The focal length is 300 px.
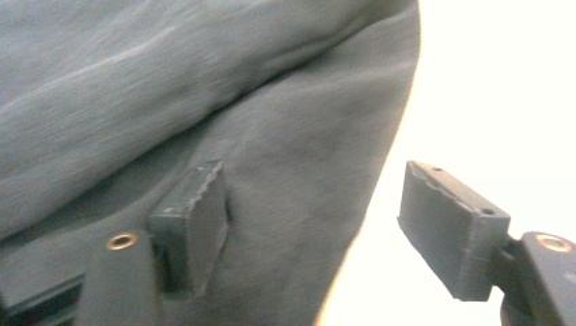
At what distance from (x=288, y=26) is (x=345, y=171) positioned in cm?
6.8

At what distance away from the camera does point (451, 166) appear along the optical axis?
139mm

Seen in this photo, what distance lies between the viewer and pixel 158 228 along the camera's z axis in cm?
6.5

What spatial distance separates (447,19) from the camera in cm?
17.2

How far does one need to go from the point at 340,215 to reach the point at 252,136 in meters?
0.045

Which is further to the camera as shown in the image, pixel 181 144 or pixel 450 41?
pixel 450 41

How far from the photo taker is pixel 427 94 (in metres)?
0.154

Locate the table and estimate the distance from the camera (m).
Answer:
(504, 102), 0.149 m

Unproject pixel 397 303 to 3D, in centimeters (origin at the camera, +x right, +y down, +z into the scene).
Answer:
(4.4, 5.6, 11.7)

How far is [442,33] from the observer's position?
168 mm

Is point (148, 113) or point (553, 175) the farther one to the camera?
point (553, 175)

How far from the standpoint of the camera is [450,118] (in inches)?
5.83

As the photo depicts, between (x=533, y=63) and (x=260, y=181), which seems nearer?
(x=260, y=181)

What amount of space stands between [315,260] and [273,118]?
55 mm

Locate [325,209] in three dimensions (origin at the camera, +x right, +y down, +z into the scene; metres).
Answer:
(0.014, 0.017, 0.107)

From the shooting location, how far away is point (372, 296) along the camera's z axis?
0.118m

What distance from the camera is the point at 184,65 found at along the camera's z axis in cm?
11.4

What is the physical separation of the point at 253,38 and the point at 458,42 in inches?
4.67
